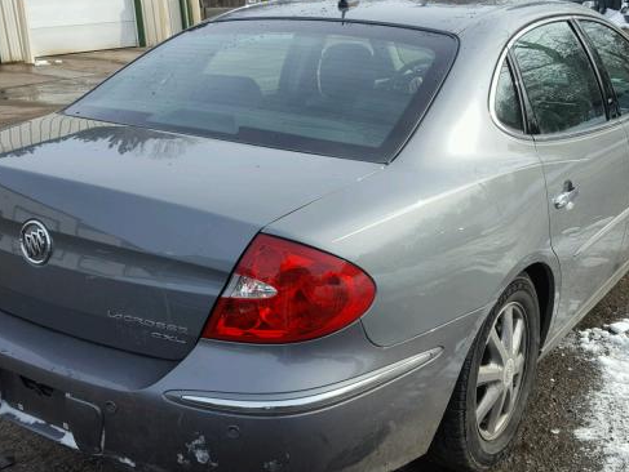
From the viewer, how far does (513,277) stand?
8.53 feet

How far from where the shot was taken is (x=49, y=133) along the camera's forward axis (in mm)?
2734

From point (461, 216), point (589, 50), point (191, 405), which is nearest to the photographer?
point (191, 405)

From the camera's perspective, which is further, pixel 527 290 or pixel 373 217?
pixel 527 290

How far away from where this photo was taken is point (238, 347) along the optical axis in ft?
6.55

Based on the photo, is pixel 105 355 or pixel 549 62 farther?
pixel 549 62

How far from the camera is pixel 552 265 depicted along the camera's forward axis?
289 centimetres

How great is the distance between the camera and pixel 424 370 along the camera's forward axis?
7.37 feet

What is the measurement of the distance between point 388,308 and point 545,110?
135 centimetres

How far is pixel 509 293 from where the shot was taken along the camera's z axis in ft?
8.70

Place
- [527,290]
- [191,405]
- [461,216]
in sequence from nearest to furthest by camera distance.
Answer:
[191,405] < [461,216] < [527,290]

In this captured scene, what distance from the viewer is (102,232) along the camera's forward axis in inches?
82.6

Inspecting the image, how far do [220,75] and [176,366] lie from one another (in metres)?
1.38

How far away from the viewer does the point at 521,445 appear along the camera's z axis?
9.79 feet

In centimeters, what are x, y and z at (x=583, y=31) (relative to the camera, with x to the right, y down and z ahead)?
(121, -92, 360)

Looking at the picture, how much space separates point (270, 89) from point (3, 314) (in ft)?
3.92

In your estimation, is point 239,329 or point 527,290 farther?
point 527,290

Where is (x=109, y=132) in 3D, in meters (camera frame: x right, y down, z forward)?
(-0.70, -0.35, 2.72)

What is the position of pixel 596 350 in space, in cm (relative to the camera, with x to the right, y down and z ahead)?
(131, 53, 371)

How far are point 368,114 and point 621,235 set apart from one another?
5.29 feet

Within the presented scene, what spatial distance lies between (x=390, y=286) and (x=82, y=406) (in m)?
0.89

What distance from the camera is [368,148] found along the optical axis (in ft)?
8.05

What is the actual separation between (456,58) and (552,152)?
0.50 m
